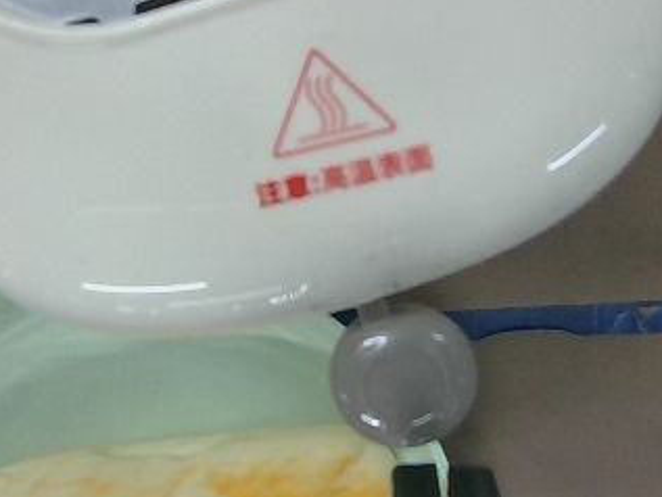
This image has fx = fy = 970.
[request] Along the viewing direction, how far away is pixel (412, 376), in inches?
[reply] 6.3 in.
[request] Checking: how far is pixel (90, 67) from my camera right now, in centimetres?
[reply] 13.5 cm.
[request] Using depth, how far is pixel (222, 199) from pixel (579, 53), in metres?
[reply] 0.054 m.
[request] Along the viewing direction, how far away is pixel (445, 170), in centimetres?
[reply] 13.4 cm.
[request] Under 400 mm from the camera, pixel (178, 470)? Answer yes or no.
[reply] Yes.
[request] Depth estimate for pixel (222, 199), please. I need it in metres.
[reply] 0.137 m.
